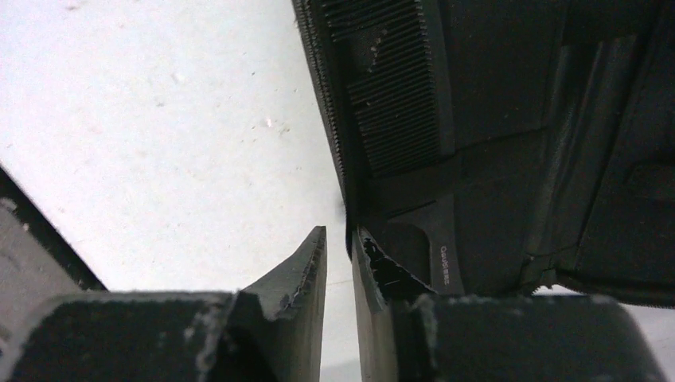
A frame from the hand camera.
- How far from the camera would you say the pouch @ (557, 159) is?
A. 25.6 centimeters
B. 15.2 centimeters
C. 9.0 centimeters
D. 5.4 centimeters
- B
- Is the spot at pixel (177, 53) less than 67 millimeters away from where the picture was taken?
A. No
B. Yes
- A
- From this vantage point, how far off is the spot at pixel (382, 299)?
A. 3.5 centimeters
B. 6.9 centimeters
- B
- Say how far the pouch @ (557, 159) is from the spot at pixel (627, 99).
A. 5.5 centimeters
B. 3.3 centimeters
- B
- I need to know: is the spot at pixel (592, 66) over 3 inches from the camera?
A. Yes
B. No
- A
